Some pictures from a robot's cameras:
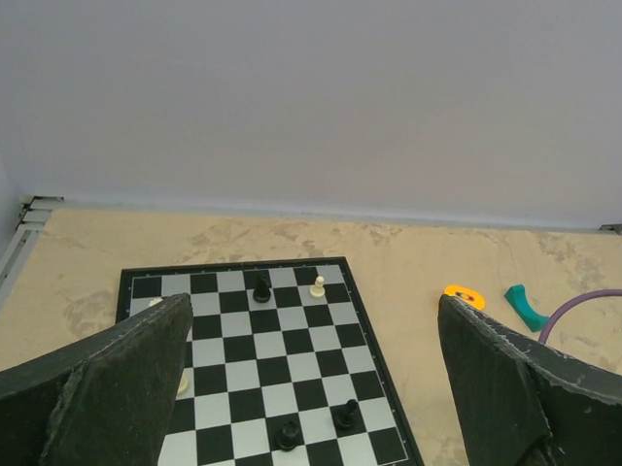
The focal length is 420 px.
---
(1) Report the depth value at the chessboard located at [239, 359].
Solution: approximately 493 millimetres
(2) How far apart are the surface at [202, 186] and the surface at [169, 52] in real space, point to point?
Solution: approximately 217 millimetres
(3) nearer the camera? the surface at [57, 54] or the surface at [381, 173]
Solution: the surface at [57, 54]
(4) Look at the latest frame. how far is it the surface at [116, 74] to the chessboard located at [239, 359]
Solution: approximately 405 millimetres
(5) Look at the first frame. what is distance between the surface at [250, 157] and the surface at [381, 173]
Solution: approximately 225 millimetres
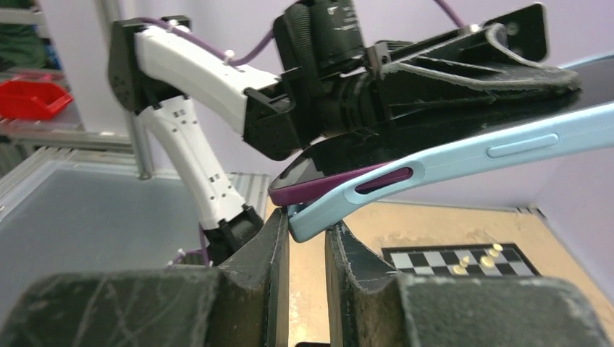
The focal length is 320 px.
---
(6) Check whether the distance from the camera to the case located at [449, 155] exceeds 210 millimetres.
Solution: no
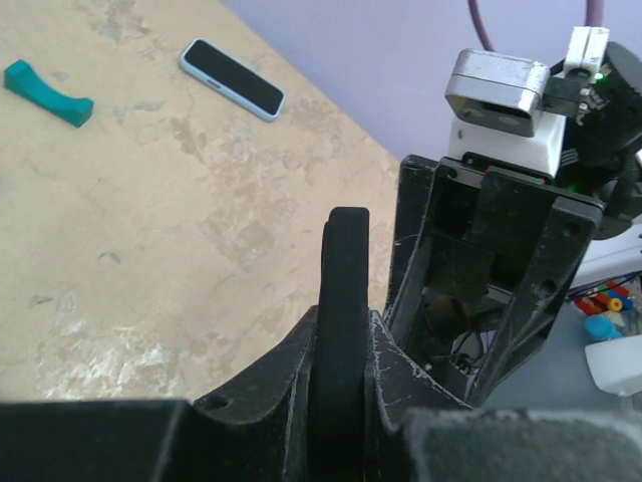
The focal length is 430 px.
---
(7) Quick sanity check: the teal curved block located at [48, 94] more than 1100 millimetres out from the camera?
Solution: no
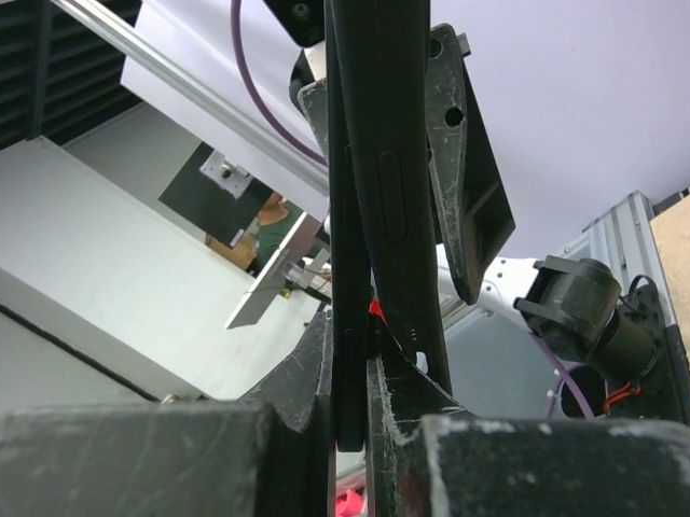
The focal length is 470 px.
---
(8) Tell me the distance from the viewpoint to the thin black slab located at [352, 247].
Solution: approximately 87 millimetres
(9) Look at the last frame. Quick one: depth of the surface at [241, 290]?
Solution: approximately 3086 millimetres
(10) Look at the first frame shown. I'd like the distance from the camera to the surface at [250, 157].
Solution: approximately 674 millimetres
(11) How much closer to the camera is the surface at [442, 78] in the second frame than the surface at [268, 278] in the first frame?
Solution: 460 millimetres
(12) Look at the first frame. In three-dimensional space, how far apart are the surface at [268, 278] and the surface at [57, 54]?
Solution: approximately 391 millimetres
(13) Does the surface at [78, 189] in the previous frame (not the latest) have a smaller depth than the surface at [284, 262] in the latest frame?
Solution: yes
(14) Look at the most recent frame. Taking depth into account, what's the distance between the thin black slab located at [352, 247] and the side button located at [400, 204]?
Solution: approximately 13 millimetres
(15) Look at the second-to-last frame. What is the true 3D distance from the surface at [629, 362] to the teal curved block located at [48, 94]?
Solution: approximately 958 millimetres
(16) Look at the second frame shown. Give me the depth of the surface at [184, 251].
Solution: approximately 598 millimetres
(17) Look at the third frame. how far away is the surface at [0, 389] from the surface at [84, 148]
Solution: approximately 254 millimetres
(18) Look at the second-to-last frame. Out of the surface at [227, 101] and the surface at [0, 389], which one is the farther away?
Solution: the surface at [227, 101]
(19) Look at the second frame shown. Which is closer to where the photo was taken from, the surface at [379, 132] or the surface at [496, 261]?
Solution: the surface at [379, 132]
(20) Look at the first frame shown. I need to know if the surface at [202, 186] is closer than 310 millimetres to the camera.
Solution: no
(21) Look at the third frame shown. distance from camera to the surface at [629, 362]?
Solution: approximately 721 millimetres
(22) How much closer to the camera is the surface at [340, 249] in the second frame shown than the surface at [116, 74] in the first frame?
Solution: 472 millimetres
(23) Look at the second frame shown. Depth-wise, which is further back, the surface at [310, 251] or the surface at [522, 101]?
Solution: the surface at [310, 251]
